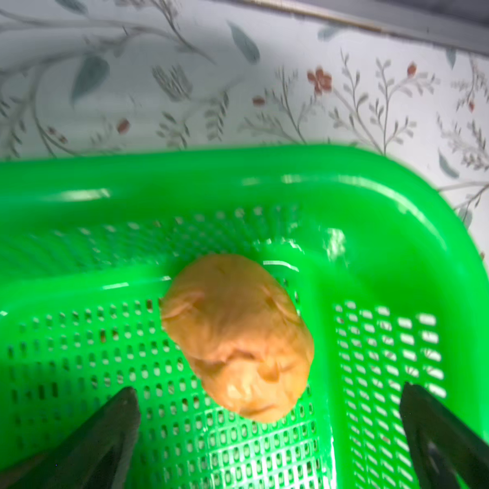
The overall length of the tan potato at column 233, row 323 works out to 3.2 in.
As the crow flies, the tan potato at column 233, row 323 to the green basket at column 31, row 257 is 3.4 in.
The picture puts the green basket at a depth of 4.4 in.
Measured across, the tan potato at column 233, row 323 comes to 2.2 in.
